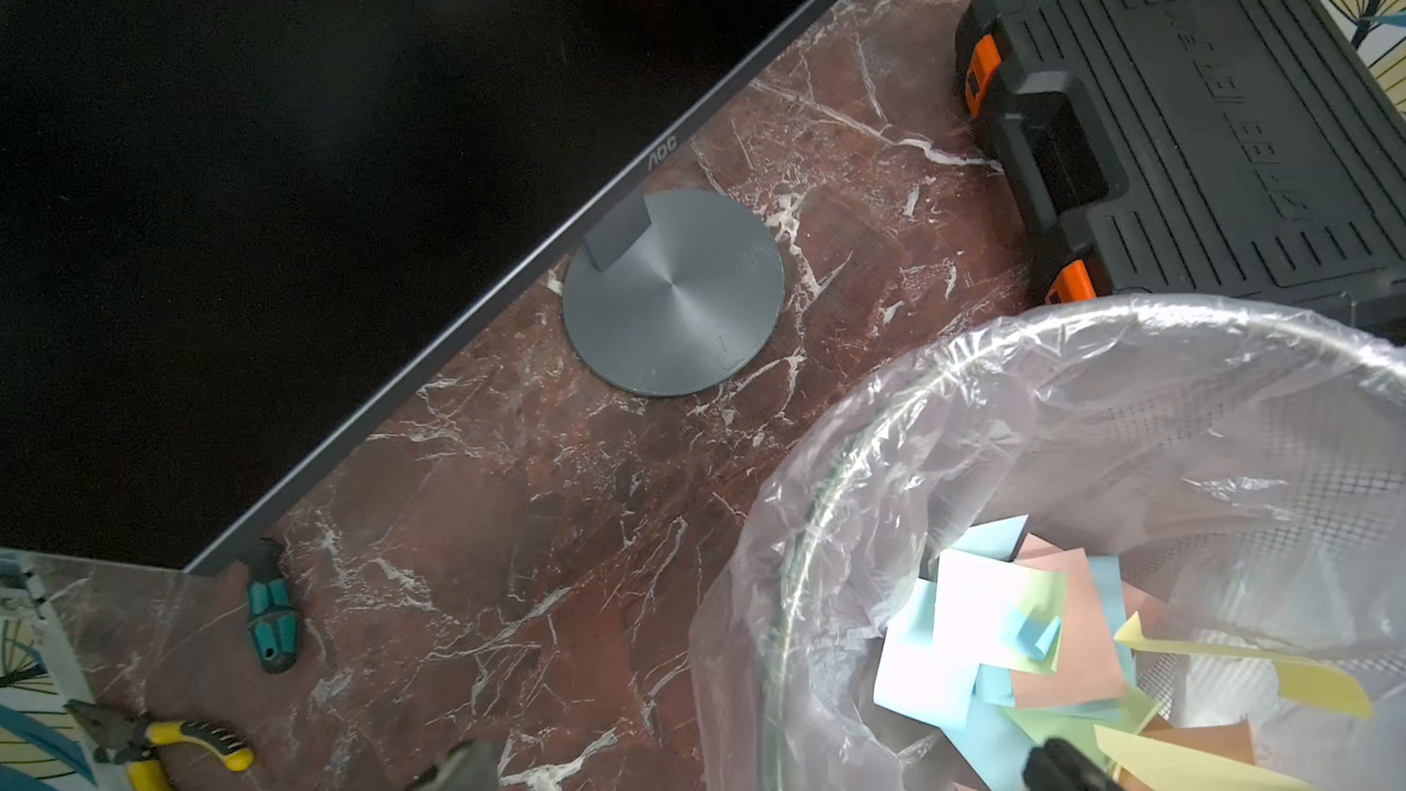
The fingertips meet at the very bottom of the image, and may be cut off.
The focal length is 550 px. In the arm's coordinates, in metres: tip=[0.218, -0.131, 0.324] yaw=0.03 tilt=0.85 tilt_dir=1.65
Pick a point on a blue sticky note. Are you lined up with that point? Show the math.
Blue sticky note: pixel (922, 675)
Where the gripper would land, going straight down: (770, 736)
Gap right in the picture ≈ 0.075 m
Gap up in the picture ≈ 0.015 m
Picture right, in the arm's axes = (cos(yaw), sin(yaw)) = (cos(0.03), sin(0.03)) = (1.000, 0.030)
Picture up, in the arm's axes = (-sin(yaw), cos(yaw)) = (-0.030, 1.000)
Move = gap right · picture right + gap up · picture up = 0.075 · (1.000, 0.030) + 0.015 · (-0.030, 1.000) = (0.075, 0.017) m
Goal = tip + move = (0.218, -0.131) + (0.075, 0.017) = (0.293, -0.114) m
Length of the move = √(0.075² + 0.017²) = 0.077 m
Lined up (within 0.02 m)? 0.077 ≥ 0.02, so no
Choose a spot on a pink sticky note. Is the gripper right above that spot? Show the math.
Pink sticky note: pixel (1087, 679)
Where the gripper would land, going straight down: (770, 736)
Gap right in the picture ≈ 0.149 m
Gap up in the picture ≈ 0.013 m
Picture right, in the arm's axes = (cos(yaw), sin(yaw)) = (cos(0.03), sin(0.03)) = (1.000, 0.030)
Picture up, in the arm's axes = (-sin(yaw), cos(yaw)) = (-0.030, 1.000)
Move = gap right · picture right + gap up · picture up = 0.149 · (1.000, 0.030) + 0.013 · (-0.030, 1.000) = (0.149, 0.017) m
Goal = tip + move = (0.218, -0.131) + (0.149, 0.017) = (0.367, -0.114) m
Length of the move = √(0.149² + 0.017²) = 0.150 m
Lined up (within 0.02 m)? 0.150 ≥ 0.02, so no
